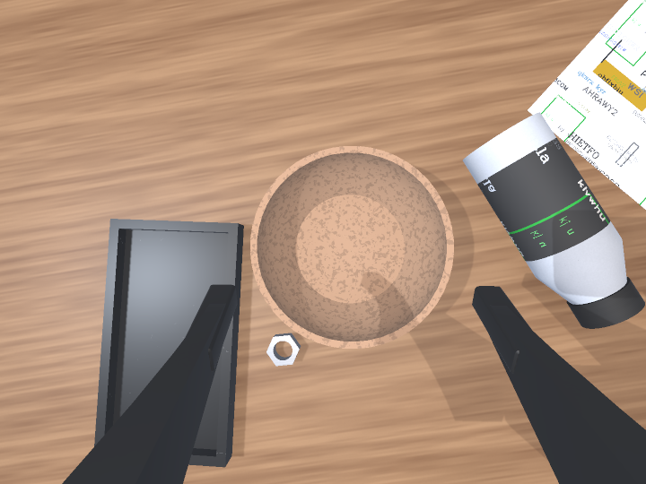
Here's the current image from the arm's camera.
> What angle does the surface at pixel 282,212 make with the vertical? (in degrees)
29
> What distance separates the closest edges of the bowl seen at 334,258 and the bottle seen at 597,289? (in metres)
0.028
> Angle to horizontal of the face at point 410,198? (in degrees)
62
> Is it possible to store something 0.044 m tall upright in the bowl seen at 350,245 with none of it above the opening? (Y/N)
N
